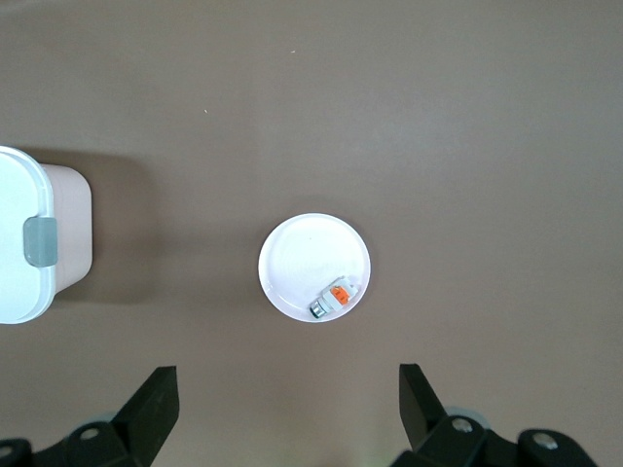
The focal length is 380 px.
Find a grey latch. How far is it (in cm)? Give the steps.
Location: (40, 229)
Endpoints: (40, 218), (40, 267)
Size in pixels = 267 − 218 = 49 px
Real size ≈ 6.2 cm
Distance from the camera = focal length × real size ÷ size in pixels = 380 × 6.2 ÷ 49 = 48.1 cm
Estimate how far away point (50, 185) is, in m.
0.482
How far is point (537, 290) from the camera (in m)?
0.634
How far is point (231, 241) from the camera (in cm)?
63.7
